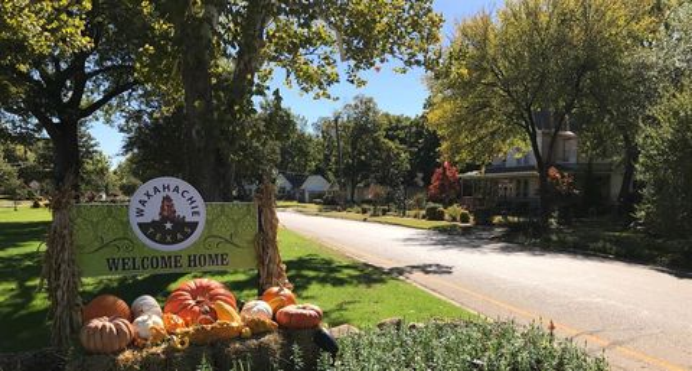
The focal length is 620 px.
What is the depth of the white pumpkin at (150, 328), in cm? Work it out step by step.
Endpoints: (132, 326), (164, 326)
True size ≈ 26.5 cm
Apparent size = 164 − 132 = 32 px
Distance from the camera = focal length × true size / apparent size = 620 × 26.5 / 32 = 513.4 cm
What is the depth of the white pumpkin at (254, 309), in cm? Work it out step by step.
Endpoints: (240, 311), (273, 312)
True size ≈ 30.3 cm
Apparent size = √((273 − 240)² + (312 − 311)²) = 33 px
Distance from the camera = focal length × true size / apparent size = 620 × 30.3 / 33 = 569.3 cm
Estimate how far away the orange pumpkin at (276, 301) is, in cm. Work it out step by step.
Endpoints: (264, 301), (290, 290)
True size ≈ 29.1 cm
Apparent size = √((290 − 264)² + (301 − 290)²) = 28 px
Distance from the camera = focal length × true size / apparent size = 620 × 29.1 / 28 = 644.4 cm
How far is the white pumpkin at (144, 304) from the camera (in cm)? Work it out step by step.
Endpoints: (130, 307), (161, 307)
True size ≈ 29.1 cm
Apparent size = 161 − 130 = 31 px
Distance from the camera = focal length × true size / apparent size = 620 × 29.1 / 31 = 582.0 cm
